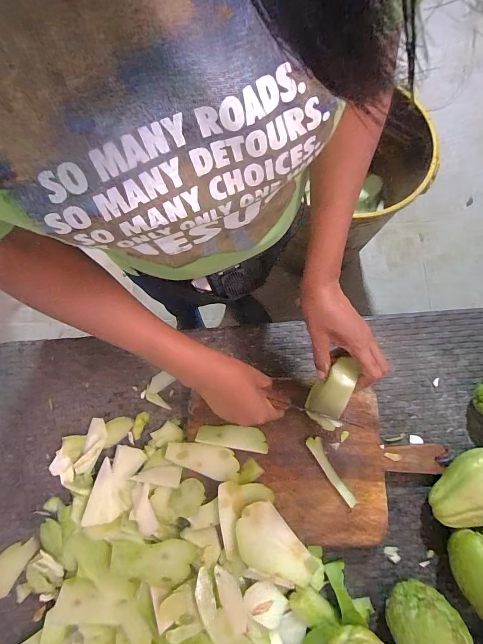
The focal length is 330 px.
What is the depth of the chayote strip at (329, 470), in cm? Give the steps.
Endpoints: (310, 437), (354, 507)
Real size ≈ 12.2 cm
Apparent size = √((354 − 310)² + (507 − 437)²) = 83 px
Distance = focal length × real size ÷ apparent size = 330 × 12.2 ÷ 83 = 48.5 cm
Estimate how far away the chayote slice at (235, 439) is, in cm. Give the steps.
Endpoints: (196, 432), (267, 443)
Real size ≈ 10.6 cm
Apparent size = √((267 − 196)² + (443 − 432)²) = 72 px
Distance = focal length × real size ÷ apparent size = 330 × 10.6 ÷ 72 = 48.6 cm
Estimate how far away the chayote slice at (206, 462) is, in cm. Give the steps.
Endpoints: (167, 446), (239, 470)
Real size ≈ 11.2 cm
Apparent size = √((239 − 167)² + (470 − 446)²) = 76 px
Distance = focal length × real size ÷ apparent size = 330 × 11.2 ÷ 76 = 48.6 cm
